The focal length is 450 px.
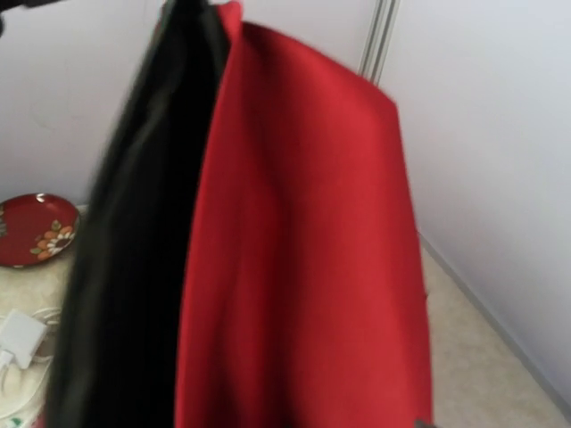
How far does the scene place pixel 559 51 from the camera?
49.1 centimetres

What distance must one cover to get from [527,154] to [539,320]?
232mm

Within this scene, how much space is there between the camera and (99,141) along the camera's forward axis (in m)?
0.694

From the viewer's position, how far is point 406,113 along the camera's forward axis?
77.5 cm

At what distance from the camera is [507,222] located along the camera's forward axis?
61.3 cm

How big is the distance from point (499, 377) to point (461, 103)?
15.77 inches

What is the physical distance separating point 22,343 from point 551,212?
66.2 centimetres

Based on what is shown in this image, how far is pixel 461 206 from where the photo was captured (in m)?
0.691

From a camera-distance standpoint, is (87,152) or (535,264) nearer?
(535,264)

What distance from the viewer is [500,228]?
626 mm

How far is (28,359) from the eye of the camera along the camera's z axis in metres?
0.450

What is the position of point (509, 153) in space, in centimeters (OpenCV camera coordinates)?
(31.8, -8.4, 59.2)

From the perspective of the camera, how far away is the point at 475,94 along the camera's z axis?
0.628 metres

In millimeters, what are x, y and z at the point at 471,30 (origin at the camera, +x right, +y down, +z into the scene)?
(278, -269, 610)

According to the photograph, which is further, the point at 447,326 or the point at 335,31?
the point at 335,31

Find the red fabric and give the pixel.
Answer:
(303, 267)

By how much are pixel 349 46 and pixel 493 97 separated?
11.57 inches
